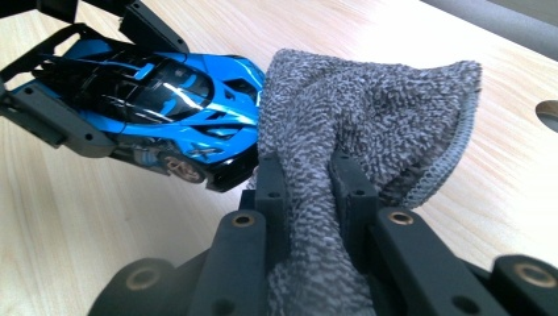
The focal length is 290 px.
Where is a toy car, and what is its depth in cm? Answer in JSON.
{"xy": [169, 102], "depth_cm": 13.1}
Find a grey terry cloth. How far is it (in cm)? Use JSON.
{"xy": [386, 112], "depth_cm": 12.2}
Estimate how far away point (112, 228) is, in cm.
20.9
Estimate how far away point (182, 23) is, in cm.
38.0
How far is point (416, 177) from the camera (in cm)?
10.8
